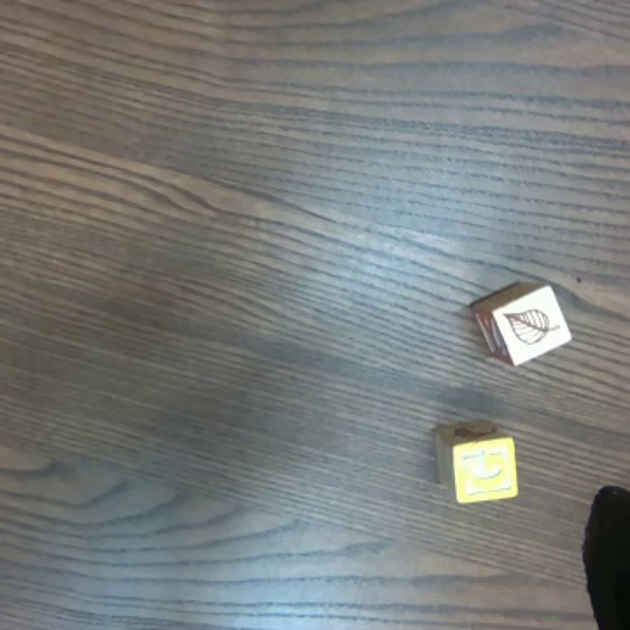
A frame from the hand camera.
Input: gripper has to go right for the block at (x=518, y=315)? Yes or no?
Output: Yes.
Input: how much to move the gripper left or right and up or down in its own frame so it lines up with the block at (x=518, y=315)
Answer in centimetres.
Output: 11.2 right, 4.5 down
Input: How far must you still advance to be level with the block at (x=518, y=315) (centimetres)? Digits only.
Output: 17.0
